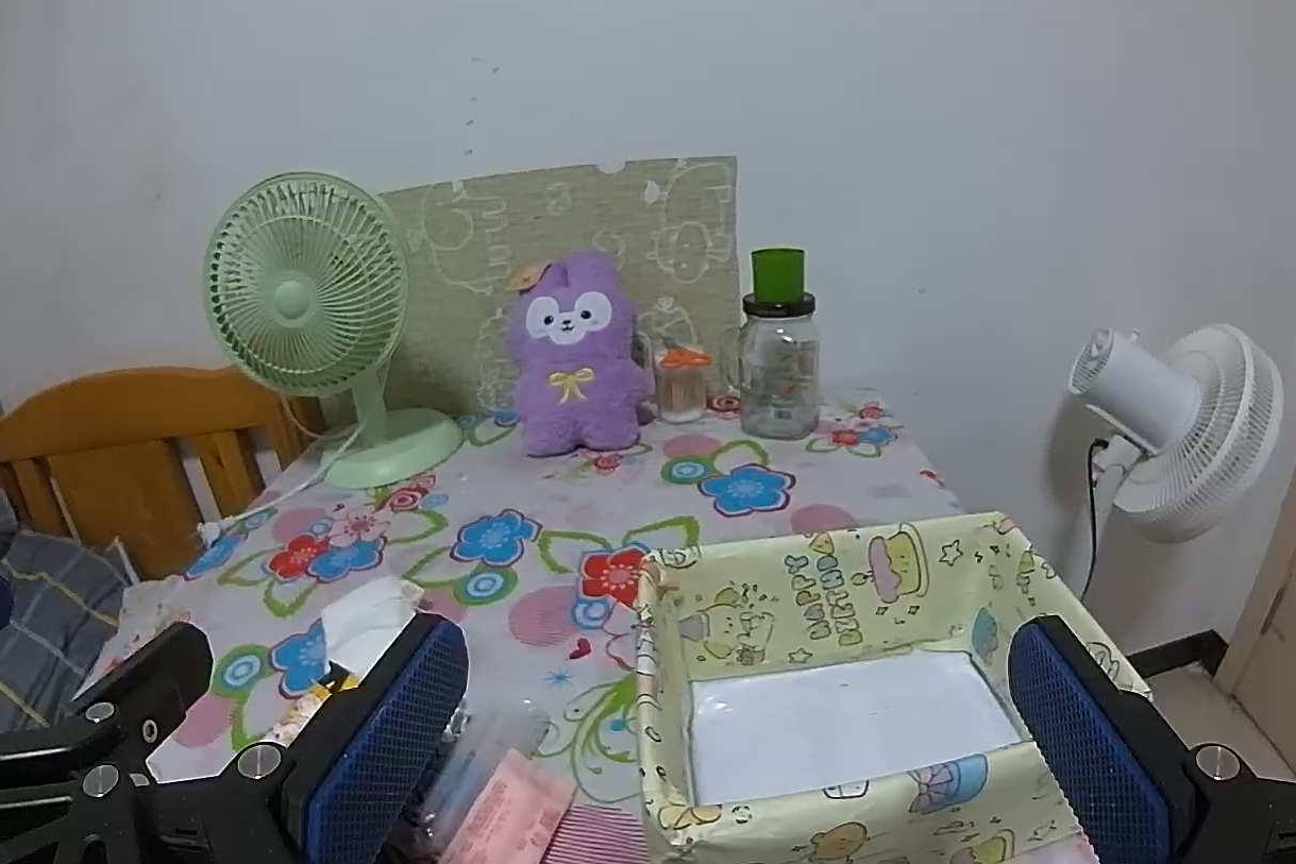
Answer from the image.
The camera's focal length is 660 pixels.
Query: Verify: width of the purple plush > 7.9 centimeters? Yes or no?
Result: yes
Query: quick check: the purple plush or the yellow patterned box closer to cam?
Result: the yellow patterned box
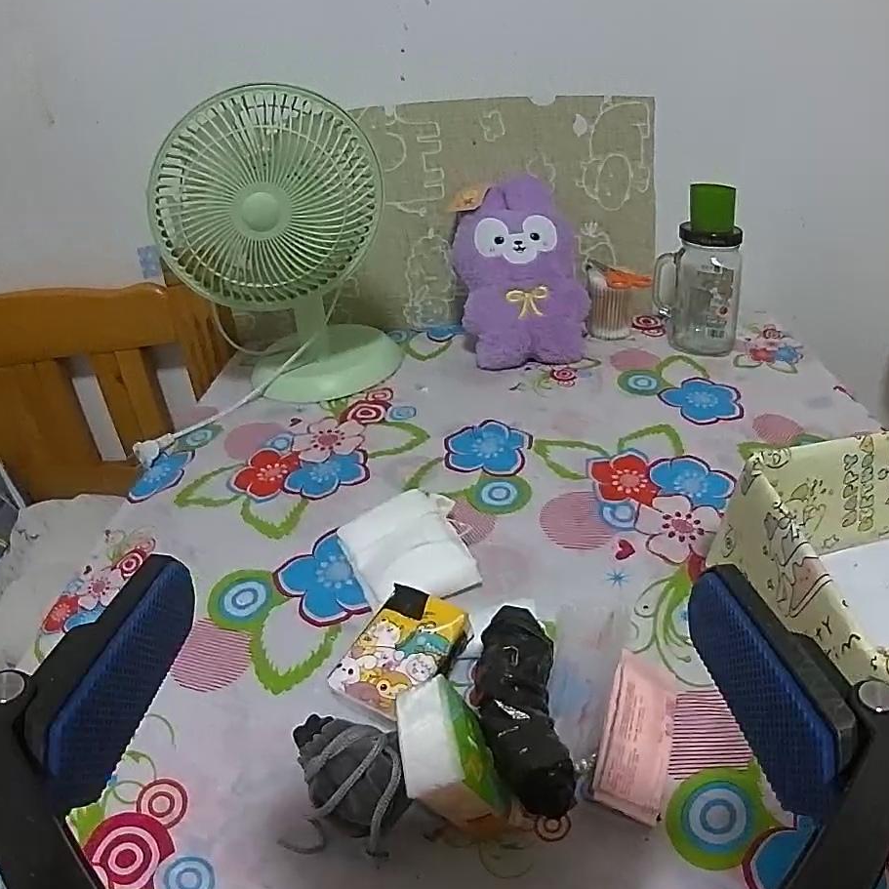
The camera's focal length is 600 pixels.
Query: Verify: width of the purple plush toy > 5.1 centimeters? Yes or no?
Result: yes
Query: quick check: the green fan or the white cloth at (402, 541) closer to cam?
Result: the white cloth
